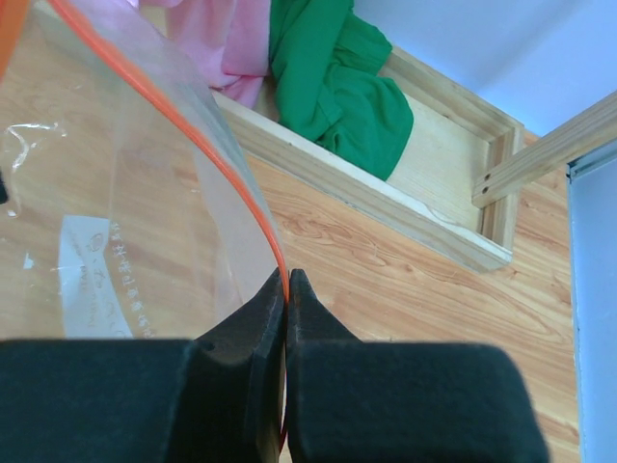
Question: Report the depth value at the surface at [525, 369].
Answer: About 45.3 cm

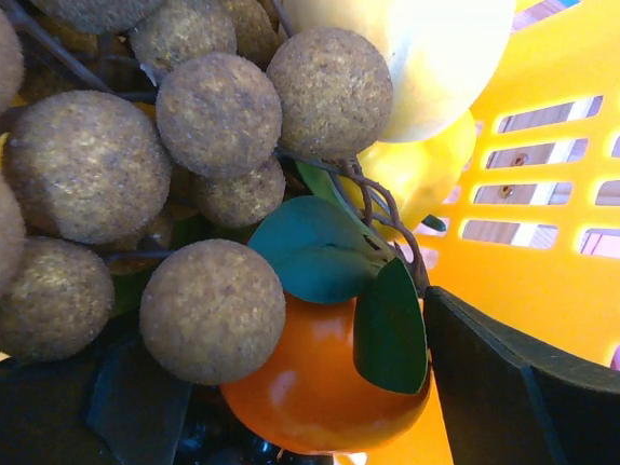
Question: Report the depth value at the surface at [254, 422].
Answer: About 10.2 cm

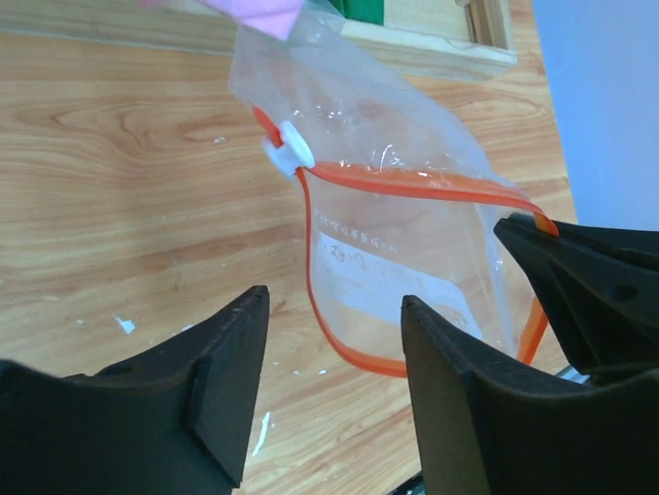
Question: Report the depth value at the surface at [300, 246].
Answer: About 35.8 cm

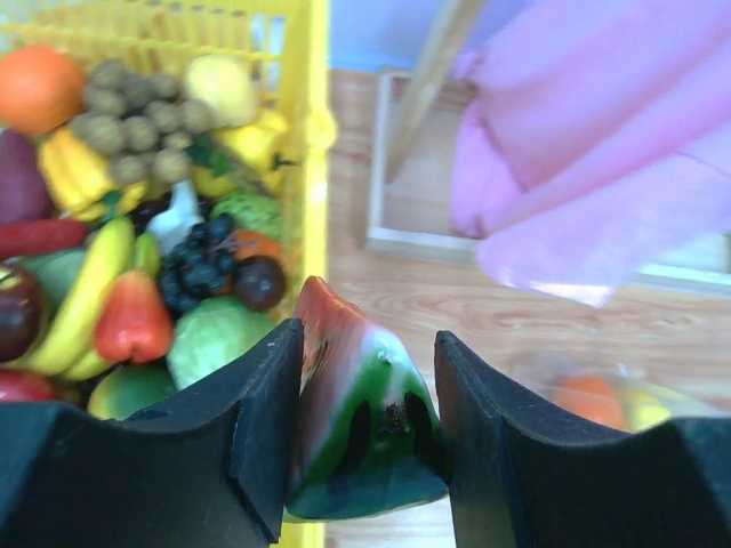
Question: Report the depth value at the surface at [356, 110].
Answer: About 60.2 cm

